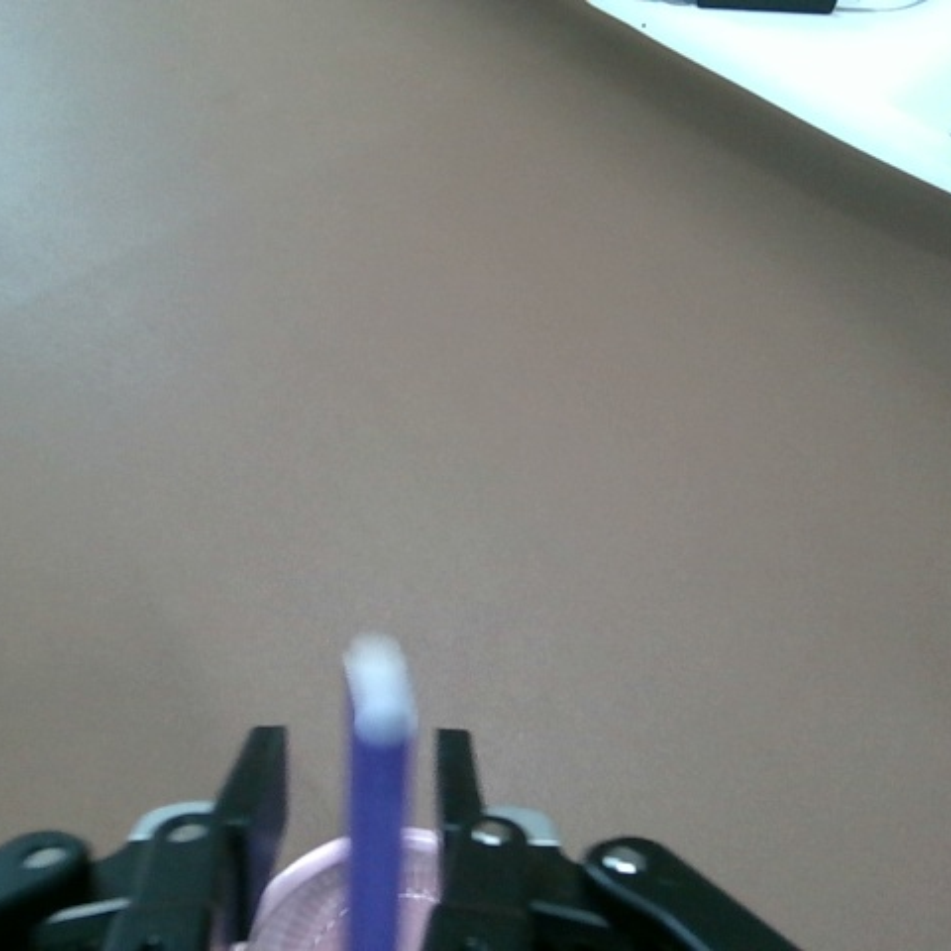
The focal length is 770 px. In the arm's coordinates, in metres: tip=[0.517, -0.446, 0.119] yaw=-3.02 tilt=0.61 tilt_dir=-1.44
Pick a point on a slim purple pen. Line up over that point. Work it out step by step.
Slim purple pen: pixel (377, 819)
Going straight down, the gripper lands at: (358, 774)
Offset right in the picture ≈ 0.005 m
Offset up in the picture ≈ -0.011 m
Picture right, in the arm's axes = (cos(yaw), sin(yaw)) = (cos(-3.02), sin(-3.02)) = (-0.993, -0.121)
Picture up, in the arm's axes = (-sin(yaw), cos(yaw)) = (0.121, -0.993)
Move = offset right * picture right + offset up * picture up = 0.005 * (-0.993, -0.121) + (-0.011) * (0.121, -0.993) = (-0.006, 0.010) m
Goal = tip + move = (0.517, -0.446) + (-0.006, 0.010) = (0.511, -0.436) m
Distance to move = sqrt((-0.006)^2 + 0.010^2) = 0.012 m
Lined up already (within 0.02 m)? 0.012 < 0.02, so yes
